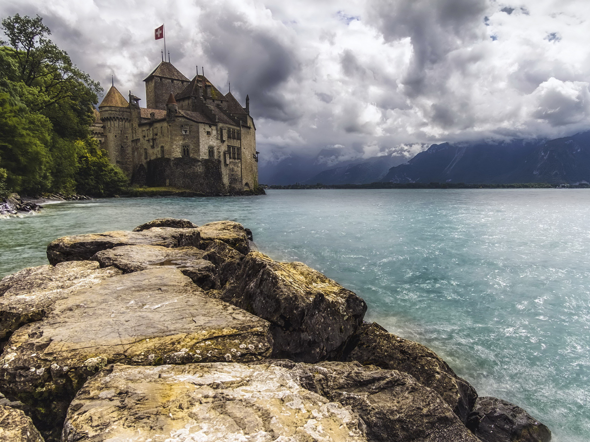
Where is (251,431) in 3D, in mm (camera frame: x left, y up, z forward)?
(309, -1537, 2653)

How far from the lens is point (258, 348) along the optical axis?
13.7 ft

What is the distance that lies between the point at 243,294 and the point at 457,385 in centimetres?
336

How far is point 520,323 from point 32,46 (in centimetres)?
4824

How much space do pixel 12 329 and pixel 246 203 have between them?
52.4 m

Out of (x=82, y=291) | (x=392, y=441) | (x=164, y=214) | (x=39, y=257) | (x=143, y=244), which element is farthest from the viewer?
(x=164, y=214)

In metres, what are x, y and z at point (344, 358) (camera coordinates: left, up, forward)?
(-0.78, -2.13, 5.52)

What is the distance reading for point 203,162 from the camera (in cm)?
7481

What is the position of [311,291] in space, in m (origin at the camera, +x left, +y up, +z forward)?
(-0.27, -1.04, 5.32)

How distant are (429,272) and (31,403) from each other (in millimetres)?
13221

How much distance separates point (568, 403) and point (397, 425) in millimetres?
4344

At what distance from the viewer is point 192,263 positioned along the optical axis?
7762 millimetres

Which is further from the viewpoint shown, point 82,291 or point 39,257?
point 39,257

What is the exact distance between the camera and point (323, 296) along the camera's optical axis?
528cm

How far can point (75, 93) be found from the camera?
44.7m

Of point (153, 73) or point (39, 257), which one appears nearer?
point (39, 257)

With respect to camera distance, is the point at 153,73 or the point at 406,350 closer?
the point at 406,350

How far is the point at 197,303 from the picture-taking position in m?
5.23

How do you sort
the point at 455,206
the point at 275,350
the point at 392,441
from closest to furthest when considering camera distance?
the point at 392,441 → the point at 275,350 → the point at 455,206

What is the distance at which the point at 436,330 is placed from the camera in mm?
8555

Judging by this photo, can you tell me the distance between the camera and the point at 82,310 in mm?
5003

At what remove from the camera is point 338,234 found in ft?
81.3

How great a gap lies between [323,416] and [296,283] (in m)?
2.58
